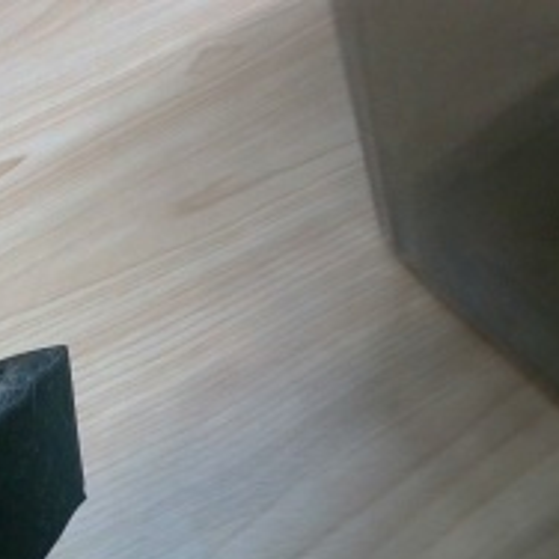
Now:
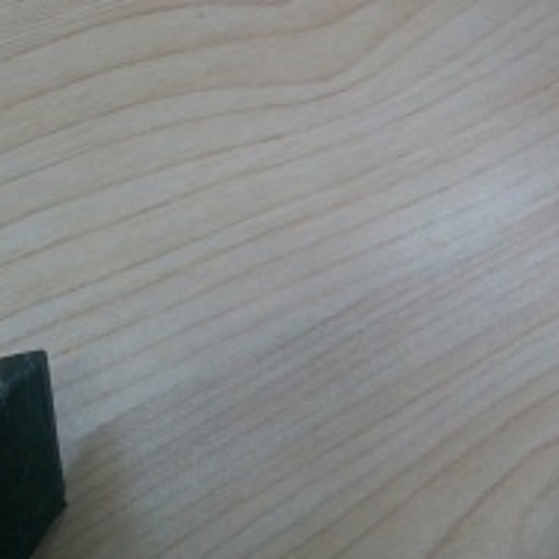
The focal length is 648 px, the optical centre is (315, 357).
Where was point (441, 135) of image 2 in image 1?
out of view
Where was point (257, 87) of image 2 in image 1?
out of view
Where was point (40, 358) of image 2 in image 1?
on the gripper
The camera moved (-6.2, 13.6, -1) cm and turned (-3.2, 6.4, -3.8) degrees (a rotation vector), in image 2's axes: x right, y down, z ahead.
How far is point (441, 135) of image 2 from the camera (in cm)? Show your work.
Same point in image 1: out of view, so can't triangulate
Depth ≈ 12.7 cm
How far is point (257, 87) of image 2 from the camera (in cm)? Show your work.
Same point in image 1: out of view, so can't triangulate
Depth ≈ 13.2 cm
